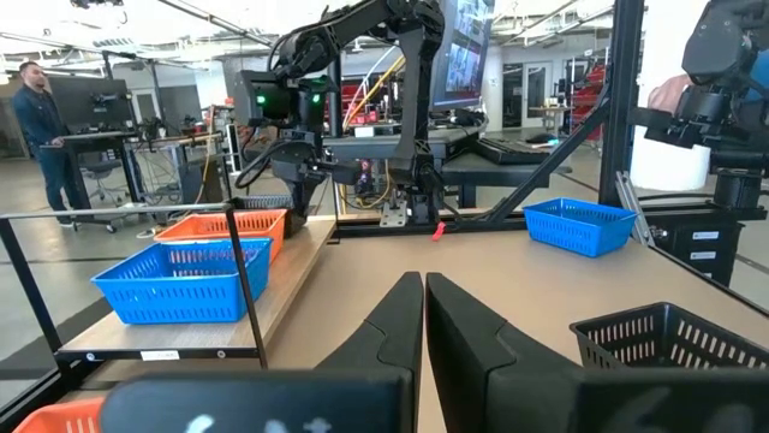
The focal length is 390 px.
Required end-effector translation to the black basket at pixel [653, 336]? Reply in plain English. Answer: 0.241m to the right, 0.172m down and 0.211m forward in the hand's frame.
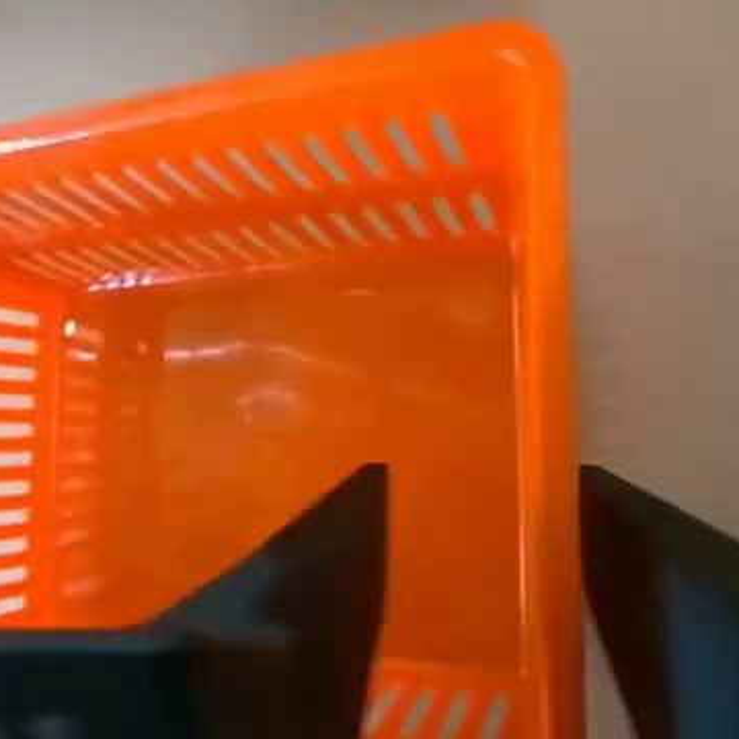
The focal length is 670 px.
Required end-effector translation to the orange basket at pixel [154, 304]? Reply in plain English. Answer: 0.086m to the left, 0.011m up and 0.085m forward in the hand's frame.
